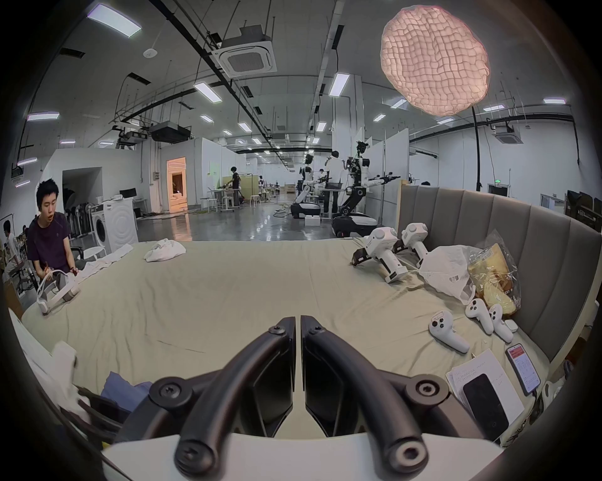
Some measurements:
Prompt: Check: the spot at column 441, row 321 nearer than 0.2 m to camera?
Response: No.

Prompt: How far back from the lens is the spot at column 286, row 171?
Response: 6.81 m.

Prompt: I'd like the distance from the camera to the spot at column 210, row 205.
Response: 5.97 m.

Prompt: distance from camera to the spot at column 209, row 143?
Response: 5.90 m.

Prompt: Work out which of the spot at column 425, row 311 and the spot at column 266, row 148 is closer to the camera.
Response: The spot at column 425, row 311.

